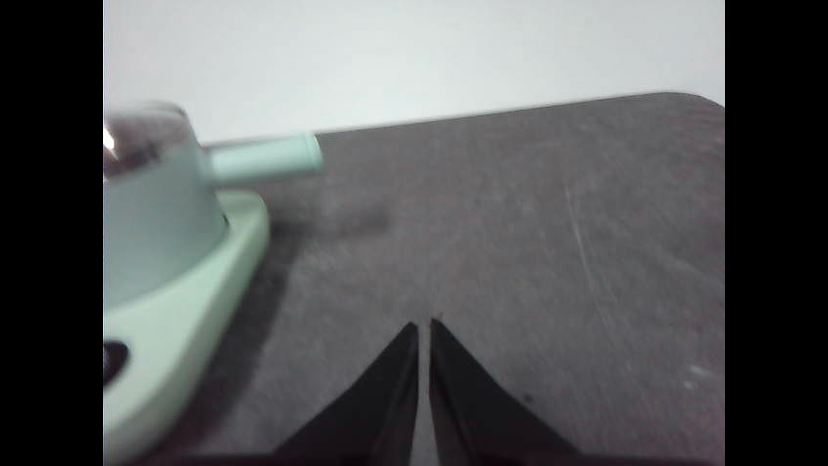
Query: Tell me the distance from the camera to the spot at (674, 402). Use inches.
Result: Close to 9.5 inches.
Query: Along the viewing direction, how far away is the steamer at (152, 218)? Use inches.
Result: I'd say 10.6 inches.
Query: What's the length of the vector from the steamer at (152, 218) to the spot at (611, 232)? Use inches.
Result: Approximately 13.7 inches.
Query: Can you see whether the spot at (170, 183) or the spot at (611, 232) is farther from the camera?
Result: The farther one is the spot at (611, 232).
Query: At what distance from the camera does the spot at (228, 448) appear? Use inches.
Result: Maybe 9.6 inches.
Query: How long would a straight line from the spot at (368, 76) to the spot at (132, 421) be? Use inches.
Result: Roughly 22.2 inches in a straight line.
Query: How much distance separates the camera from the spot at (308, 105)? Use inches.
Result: Its depth is about 27.0 inches.
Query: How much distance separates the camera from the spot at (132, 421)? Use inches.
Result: The depth is 8.2 inches.
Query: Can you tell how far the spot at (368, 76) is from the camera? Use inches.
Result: About 26.2 inches from the camera.
